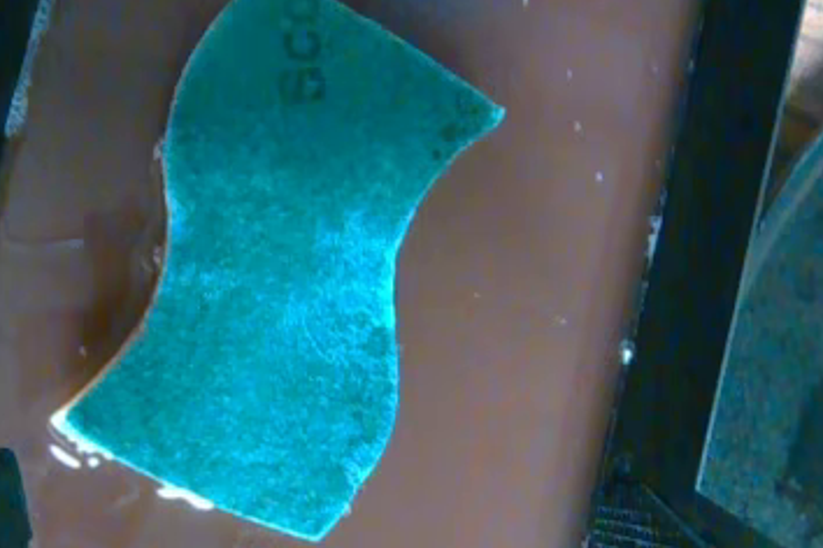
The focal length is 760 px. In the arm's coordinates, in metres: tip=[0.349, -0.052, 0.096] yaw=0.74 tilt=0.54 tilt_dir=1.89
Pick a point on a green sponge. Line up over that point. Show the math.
Green sponge: at (238, 402)
Going straight down, the gripper lands at: (227, 387)
Offset right in the picture ≈ 0.003 m
Offset up in the picture ≈ -0.004 m
Picture right, in the arm's axes = (cos(yaw), sin(yaw)) = (cos(0.74), sin(0.74)) = (0.738, 0.674)
Picture up, in the arm's axes = (-sin(yaw), cos(yaw)) = (-0.674, 0.738)
Move = offset right × picture right + offset up × picture up = 0.003 × (0.738, 0.674) + (-0.004) × (-0.674, 0.738) = (0.005, -0.001) m
New position = tip + move = (0.349, -0.052) + (0.005, -0.001) = (0.354, -0.053) m
Distance to move = √(0.005² + (-0.001)²) = 0.005 m
Lined up to begin with (within 0.02 m)? 0.005 < 0.02, so yes
